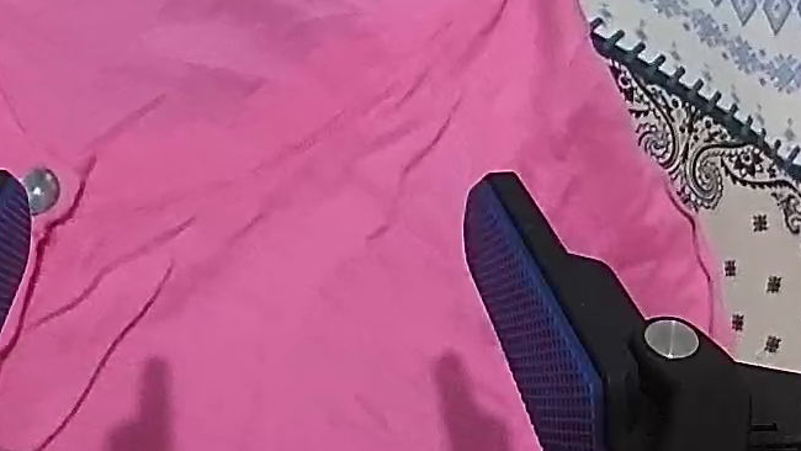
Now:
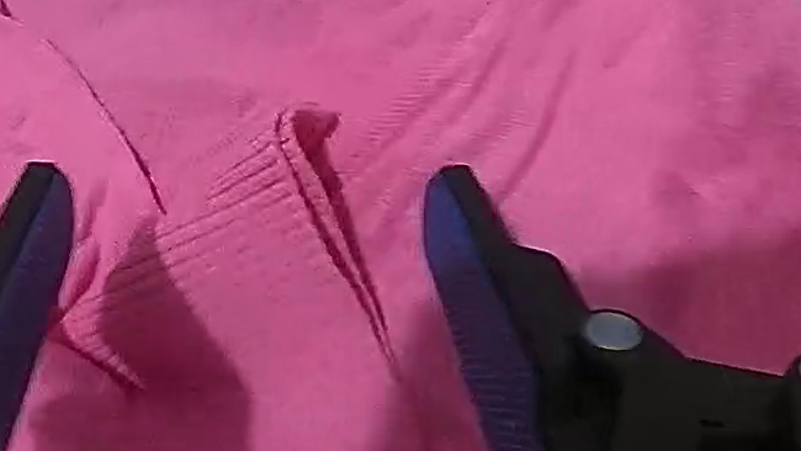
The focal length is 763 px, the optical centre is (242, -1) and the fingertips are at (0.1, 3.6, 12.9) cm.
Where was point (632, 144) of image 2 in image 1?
[495, 144]
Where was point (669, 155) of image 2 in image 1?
[518, 152]
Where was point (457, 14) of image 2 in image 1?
[397, 53]
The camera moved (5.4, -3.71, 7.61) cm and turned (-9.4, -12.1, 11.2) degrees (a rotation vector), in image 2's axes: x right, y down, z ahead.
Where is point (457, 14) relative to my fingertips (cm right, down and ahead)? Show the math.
In image 1: (397, 53)
Lens distortion: small
Corrected for the turn = (397, 53) rotated by (9.4, 12.1, -11.2) degrees = (571, -123)
Parallax in y = -123 - 14 = -137 px
Pixels from centre = -123 - (-1) = -122 px
Depth = (focal length × move down - pixels from centre × move ahead) / parallax = (763 × (-3.71) - (-122) × 7.61) / (-137) = (-2830.73 - (-928.42)) / (-137) = -1902.31 / (-137) = 13.9 cm
Right of the camera = (x - centre x) × depth / focal length = (457 - 242) × 13.9 / 763 = 3.9 cm
Down from the camera = (y - centre y) × depth / focal length = (14 - (-1)) × 13.9 / 763 = 0.3 cm
Offset = (right, down, depth) - fingertips = (3.9, 0.3, 13.9) - (0.1, 3.6, 12.9) = (3.8, -3.3, 1.0) cm
Between the fingers? no
